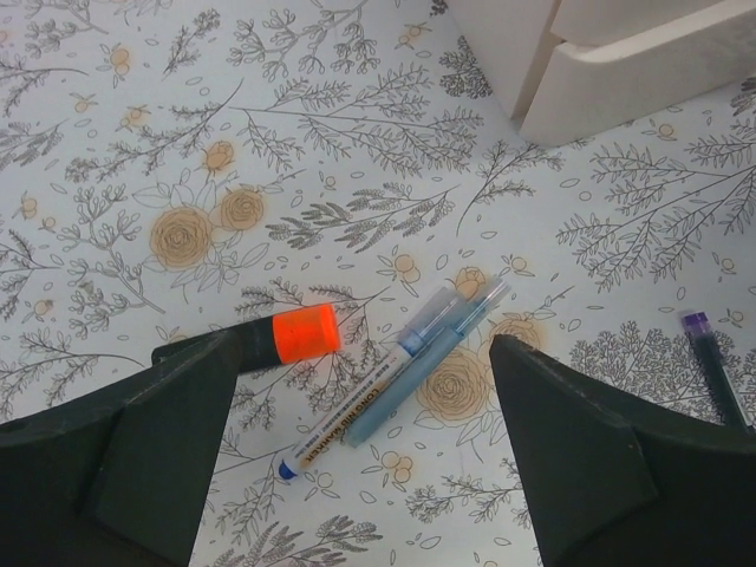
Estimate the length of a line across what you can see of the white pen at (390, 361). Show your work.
Physical size: about 13.4 cm
Opposite edges: (280, 475), (457, 293)
Size in pixels = sqrt((457 - 280)^2 + (475 - 293)^2) = 254 px
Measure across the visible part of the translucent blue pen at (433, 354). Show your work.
Physical size: about 11.9 cm
Opposite edges: (347, 443), (504, 282)
Size in pixels = sqrt((504 - 347)^2 + (443 - 282)^2) = 225 px
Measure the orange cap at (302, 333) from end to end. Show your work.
Physical size: about 3.4 cm
Opposite edges: (274, 341), (337, 325)
Size in pixels = sqrt((337 - 274)^2 + (341 - 325)^2) = 65 px
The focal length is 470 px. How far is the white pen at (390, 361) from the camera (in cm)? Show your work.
Distance from the camera = focal length * physical size / size in pixels = 470 * 13.4 / 254 = 24.8 cm
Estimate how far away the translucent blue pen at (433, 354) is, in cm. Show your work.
Distance from the camera = focal length * physical size / size in pixels = 470 * 11.9 / 225 = 24.9 cm
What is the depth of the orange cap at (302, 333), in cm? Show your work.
Distance from the camera = focal length * physical size / size in pixels = 470 * 3.4 / 65 = 24.6 cm
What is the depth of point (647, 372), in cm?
24.1
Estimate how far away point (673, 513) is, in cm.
6.2
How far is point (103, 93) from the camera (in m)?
0.306
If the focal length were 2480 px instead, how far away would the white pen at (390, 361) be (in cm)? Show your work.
Distance from the camera = focal length * physical size / size in pixels = 2480 * 13.4 / 254 = 130.8 cm
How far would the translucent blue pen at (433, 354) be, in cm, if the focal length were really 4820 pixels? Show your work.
Distance from the camera = focal length * physical size / size in pixels = 4820 * 11.9 / 225 = 254.9 cm
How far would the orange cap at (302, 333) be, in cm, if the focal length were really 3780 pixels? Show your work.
Distance from the camera = focal length * physical size / size in pixels = 3780 * 3.4 / 65 = 197.7 cm
